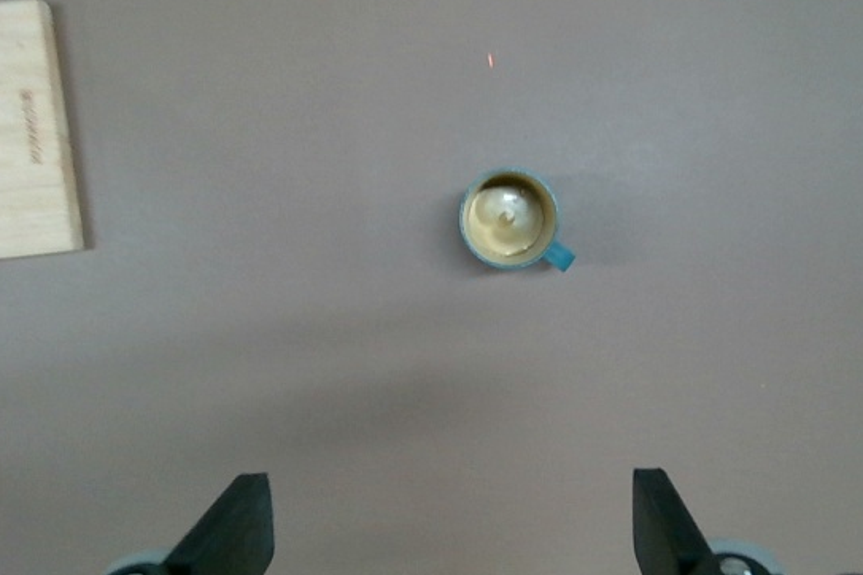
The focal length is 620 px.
What is the Euclidean distance from the gripper fingertips to the handle? Answer in mm. Reply in plain English.
Answer: 426 millimetres, roughly.
Is the cup still farther away than 800 millimetres along the line the tool tip is pointing?
Answer: no
Should the jaws be shifted right to match up with the cup?
Answer: yes
Identify whether the end effector should move up or down in the wrist image to point at the cup. Reply in plain English.
Answer: That's a move up.
